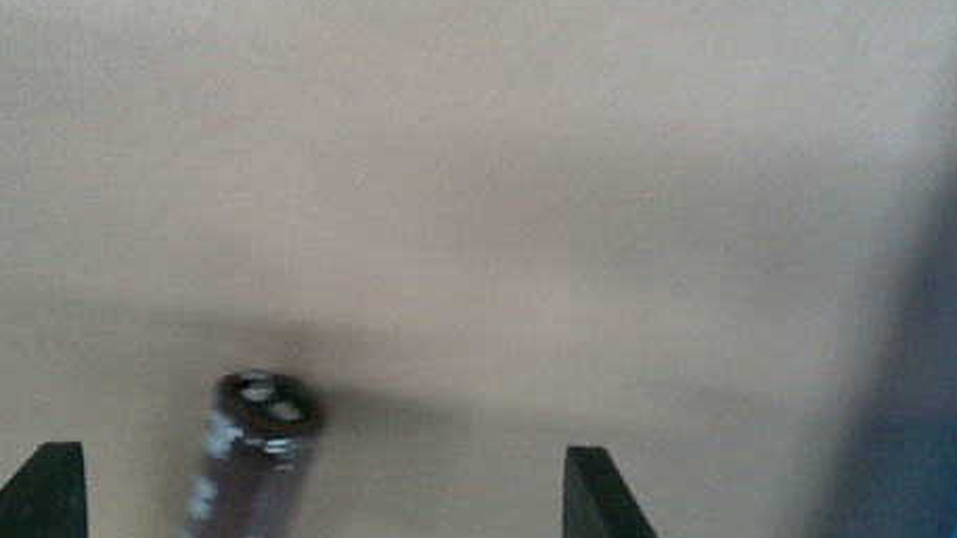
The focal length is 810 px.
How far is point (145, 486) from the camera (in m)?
0.226
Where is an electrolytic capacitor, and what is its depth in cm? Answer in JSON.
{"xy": [239, 505], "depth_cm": 19.5}
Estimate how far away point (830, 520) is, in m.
0.216
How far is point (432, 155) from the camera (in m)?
0.204
